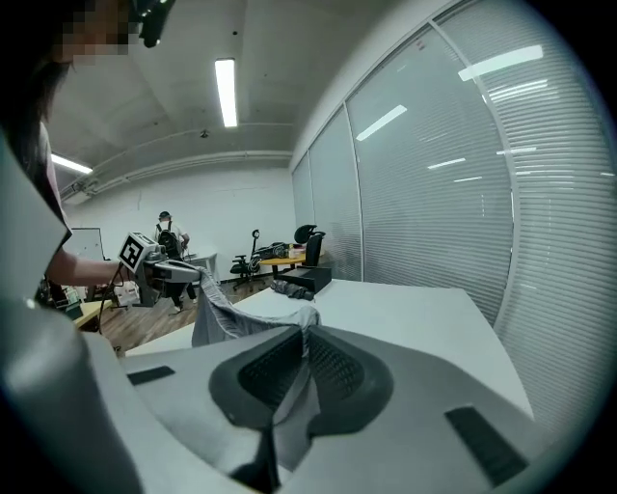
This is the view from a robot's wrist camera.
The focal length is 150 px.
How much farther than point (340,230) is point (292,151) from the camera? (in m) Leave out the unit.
1.04
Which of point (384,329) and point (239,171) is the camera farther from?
point (239,171)
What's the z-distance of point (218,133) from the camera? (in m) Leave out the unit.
2.28
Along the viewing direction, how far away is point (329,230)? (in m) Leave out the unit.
1.83
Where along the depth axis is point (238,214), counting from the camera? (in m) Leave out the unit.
2.87
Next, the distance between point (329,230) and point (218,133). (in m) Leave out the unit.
3.12
